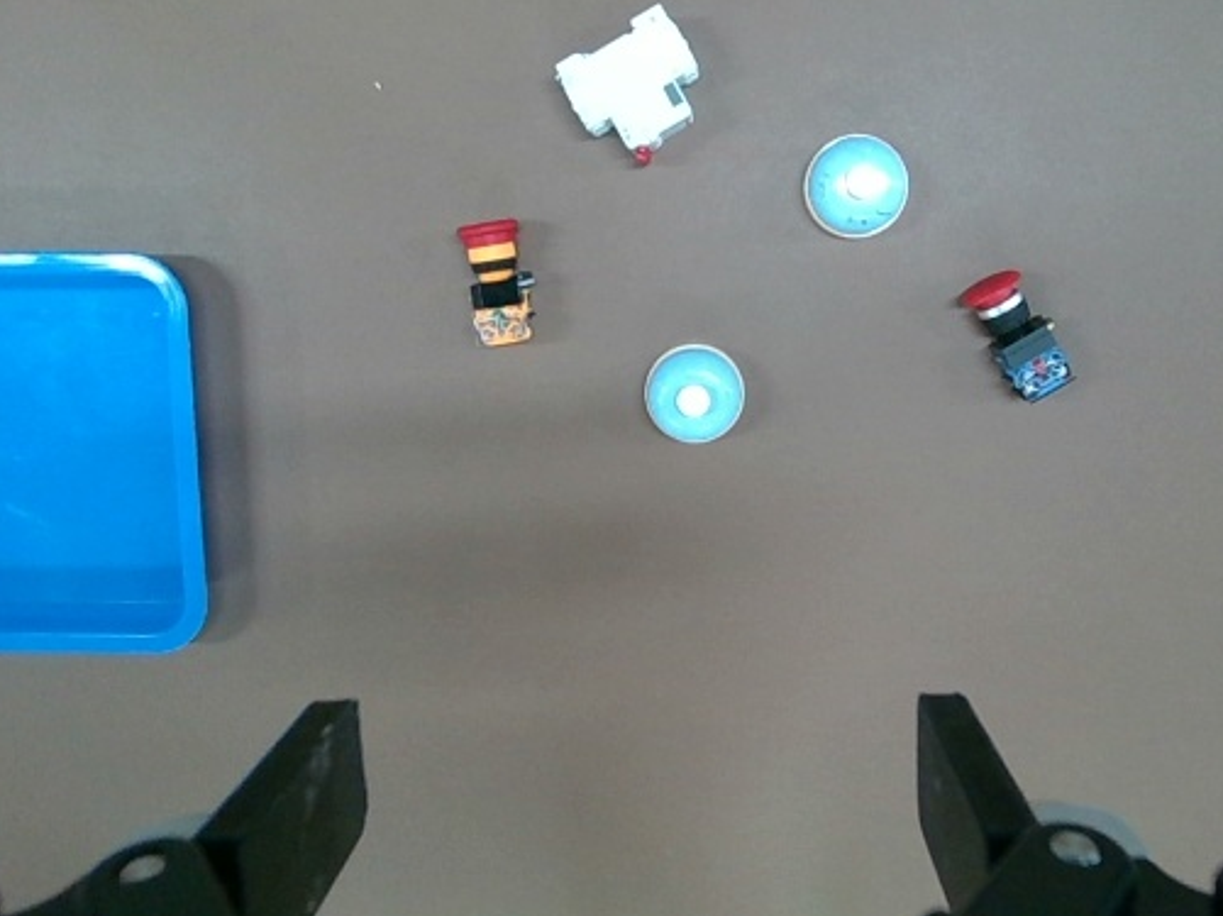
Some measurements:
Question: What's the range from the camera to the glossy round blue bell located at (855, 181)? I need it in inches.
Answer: ~22.0 inches

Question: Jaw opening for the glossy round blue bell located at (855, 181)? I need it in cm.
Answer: ~6.2 centimetres

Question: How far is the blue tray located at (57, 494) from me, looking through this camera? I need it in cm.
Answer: ~63.8 centimetres

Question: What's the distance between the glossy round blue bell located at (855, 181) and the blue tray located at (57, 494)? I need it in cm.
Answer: ~57.1 centimetres

